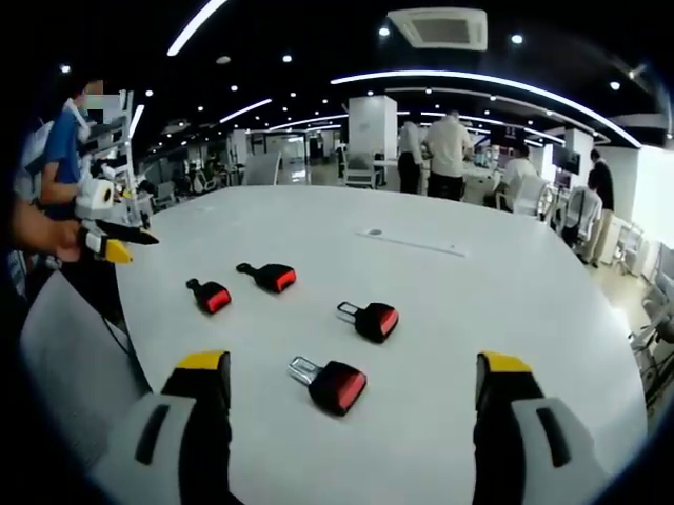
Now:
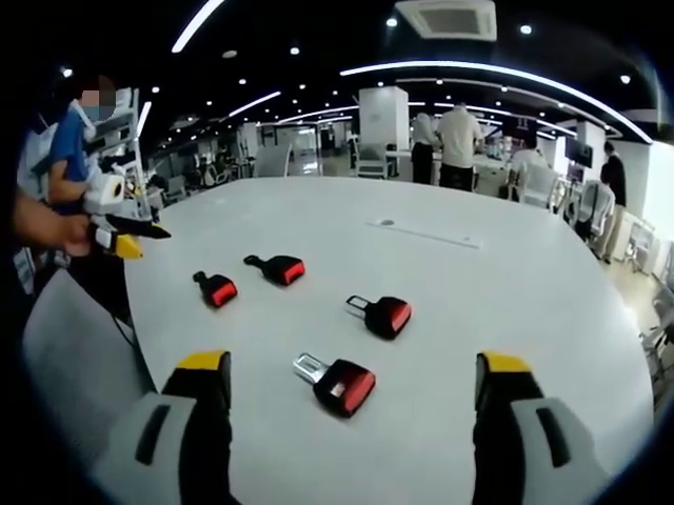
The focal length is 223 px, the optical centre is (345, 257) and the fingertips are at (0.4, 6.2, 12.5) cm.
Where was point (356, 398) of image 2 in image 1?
[348, 398]
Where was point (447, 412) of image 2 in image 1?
[436, 411]
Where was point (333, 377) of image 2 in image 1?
[326, 378]
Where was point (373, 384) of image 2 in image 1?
[364, 384]
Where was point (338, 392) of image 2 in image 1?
[332, 393]
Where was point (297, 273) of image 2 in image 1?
[288, 280]
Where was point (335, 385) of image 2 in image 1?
[328, 386]
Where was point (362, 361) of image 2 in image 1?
[354, 363]
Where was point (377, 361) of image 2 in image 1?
[368, 363]
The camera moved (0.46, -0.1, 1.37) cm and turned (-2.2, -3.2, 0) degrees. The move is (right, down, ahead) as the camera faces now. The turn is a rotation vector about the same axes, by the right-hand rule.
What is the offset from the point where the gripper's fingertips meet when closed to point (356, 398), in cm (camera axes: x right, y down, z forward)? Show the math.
Same point in image 1: (348, 398)
Lens distortion: large, but it has little effect on this depth
Corrected for the turn = (348, 398) rotated by (2.2, 3.2, 0) degrees = (360, 387)
Shift in y = 387 - 398 = -11 px
Pixels from centre = 387 - 257 = 130 px
Depth = (focal length * move down - pixels from centre * move ahead) / shift = (223 * (-0.1) - 130 * 1.37) / (-11) = (-22.3 - 178.1) / (-11) = -200.4 / (-11) = 18.2 cm
Right of the camera ≈ 1.0 cm
Down from the camera ≈ 13.5 cm
From the fingertips = (right, down, depth) - fingertips = (1.0, 13.5, 18.2) - (0.4, 6.2, 12.5) = (0.6, 7.3, 5.7) cm
Would closing now pinch that exact spot? no
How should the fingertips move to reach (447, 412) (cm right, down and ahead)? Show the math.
Same point in image 1: (436, 411)
Lens distortion: too large to triangulate
Depth by eye ≈ 16.3 cm
Right of the camera ≈ 10.1 cm
Down from the camera ≈ 15.5 cm
From the fingertips = (right, down, depth) - fingertips = (10.1, 15.5, 16.3) - (0.4, 6.2, 12.5) = (9.7, 9.3, 3.8) cm
Would closing now pinch that exact spot? no
